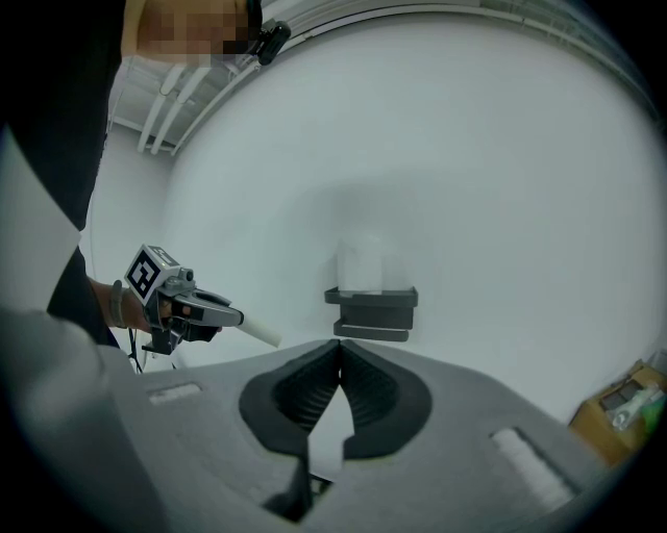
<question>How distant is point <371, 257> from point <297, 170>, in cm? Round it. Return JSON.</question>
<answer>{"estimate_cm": 35}</answer>
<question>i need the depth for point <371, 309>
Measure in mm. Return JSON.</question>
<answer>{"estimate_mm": 342}</answer>
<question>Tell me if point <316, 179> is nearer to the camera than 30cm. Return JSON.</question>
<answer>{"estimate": false}</answer>
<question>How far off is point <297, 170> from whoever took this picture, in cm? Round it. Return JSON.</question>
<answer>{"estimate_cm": 43}</answer>
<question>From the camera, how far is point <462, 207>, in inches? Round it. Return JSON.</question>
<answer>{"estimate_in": 11}</answer>
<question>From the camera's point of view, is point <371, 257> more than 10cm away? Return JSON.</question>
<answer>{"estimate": true}</answer>
